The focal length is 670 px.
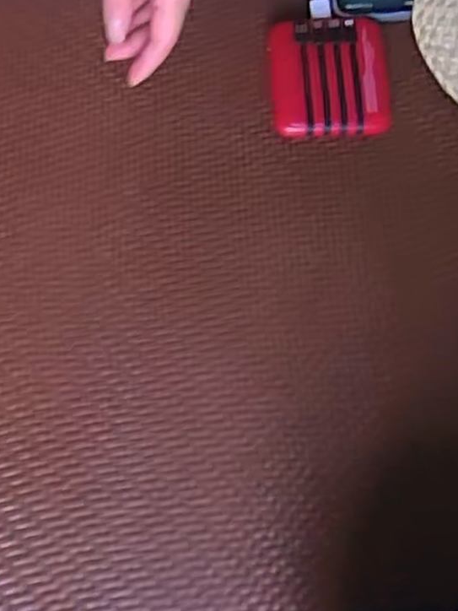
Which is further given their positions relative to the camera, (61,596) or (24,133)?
(24,133)

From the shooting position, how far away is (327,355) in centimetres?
48.2

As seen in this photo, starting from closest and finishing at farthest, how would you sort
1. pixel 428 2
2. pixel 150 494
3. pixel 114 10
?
1. pixel 114 10
2. pixel 150 494
3. pixel 428 2

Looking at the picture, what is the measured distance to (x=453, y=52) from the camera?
1.645ft

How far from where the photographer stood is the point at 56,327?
0.462 m

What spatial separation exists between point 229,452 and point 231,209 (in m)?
0.165

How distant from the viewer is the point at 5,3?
19.56 inches

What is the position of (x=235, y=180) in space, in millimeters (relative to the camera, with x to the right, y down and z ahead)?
(4, -93, 488)

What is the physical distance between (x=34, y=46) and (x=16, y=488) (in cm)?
32.5

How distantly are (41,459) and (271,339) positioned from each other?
0.557ft

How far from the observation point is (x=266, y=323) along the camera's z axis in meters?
0.472

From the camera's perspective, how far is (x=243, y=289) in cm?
47.4

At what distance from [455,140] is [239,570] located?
0.337 m

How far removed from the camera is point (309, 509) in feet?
1.524

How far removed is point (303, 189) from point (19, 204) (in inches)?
8.21

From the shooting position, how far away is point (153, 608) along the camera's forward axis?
0.448 m

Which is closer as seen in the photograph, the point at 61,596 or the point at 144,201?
the point at 61,596

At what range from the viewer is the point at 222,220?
0.483 meters

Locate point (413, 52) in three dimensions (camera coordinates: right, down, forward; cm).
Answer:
(14.0, -19.4, 50.9)

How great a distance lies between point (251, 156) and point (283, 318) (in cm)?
12.1

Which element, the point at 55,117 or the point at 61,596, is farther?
the point at 55,117

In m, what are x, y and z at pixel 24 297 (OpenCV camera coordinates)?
(-0.142, -0.006, 0.460)

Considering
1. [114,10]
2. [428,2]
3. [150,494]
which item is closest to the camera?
[114,10]
